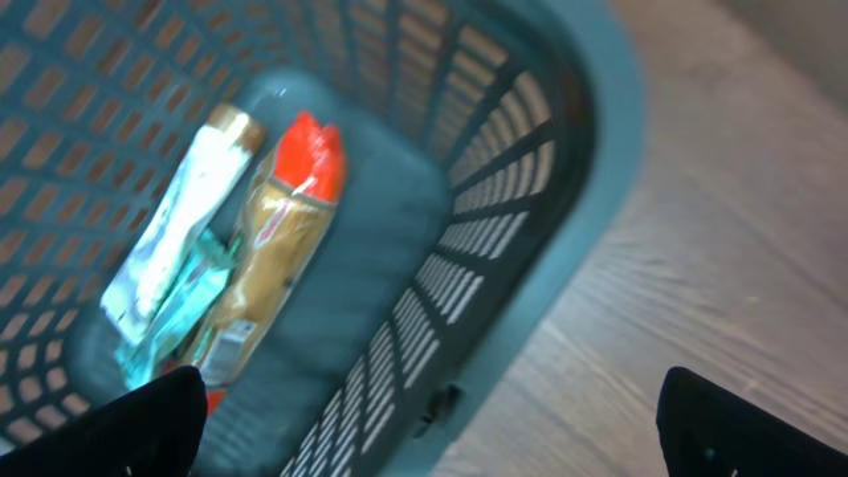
1. How distant is the grey basket at [478, 93] from the gripper fingertips, in cm?
19.1 centimetres
2. Estimate how far from the lens the teal packet at [199, 286] is. [cm]
34.9 centimetres
3. Exercise: find the lateral displacement from the fingertips to the teal packet at [199, 286]. [cm]
left by 18.4 centimetres
